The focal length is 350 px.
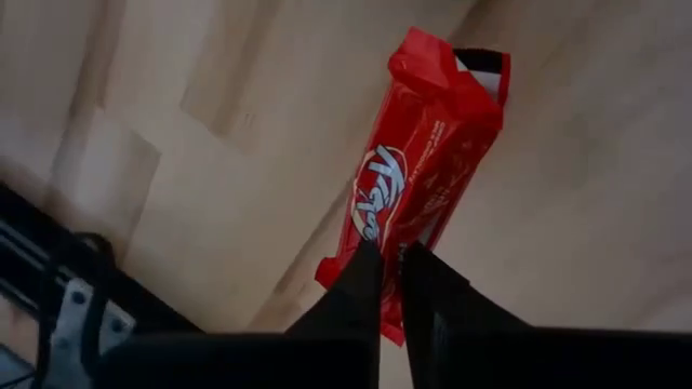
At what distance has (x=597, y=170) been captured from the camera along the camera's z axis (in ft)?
0.433

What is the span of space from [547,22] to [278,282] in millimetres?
168

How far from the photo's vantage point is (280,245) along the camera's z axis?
0.601 ft

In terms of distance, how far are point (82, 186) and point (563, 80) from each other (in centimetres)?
25.2

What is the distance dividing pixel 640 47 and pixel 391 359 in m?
0.173

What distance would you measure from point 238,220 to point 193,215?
0.093 ft

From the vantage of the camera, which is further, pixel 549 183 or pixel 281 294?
pixel 281 294

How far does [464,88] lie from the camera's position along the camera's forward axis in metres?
0.077

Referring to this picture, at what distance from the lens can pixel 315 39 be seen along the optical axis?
143 millimetres

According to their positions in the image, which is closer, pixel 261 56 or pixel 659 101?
pixel 659 101

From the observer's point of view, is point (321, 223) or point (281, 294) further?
point (281, 294)

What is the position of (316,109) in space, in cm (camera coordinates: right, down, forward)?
(-1.4, -3.9, 15.3)

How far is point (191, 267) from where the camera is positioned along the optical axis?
0.674 feet

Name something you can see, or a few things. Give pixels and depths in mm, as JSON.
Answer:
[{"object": "red candy bar", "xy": [416, 177], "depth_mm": 83}]

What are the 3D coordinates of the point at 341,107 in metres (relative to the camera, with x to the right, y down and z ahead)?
(-0.003, -0.039, 0.150)

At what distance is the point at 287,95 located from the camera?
6.08 inches

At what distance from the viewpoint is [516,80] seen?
0.129 meters

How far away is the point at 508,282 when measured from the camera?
0.515 feet
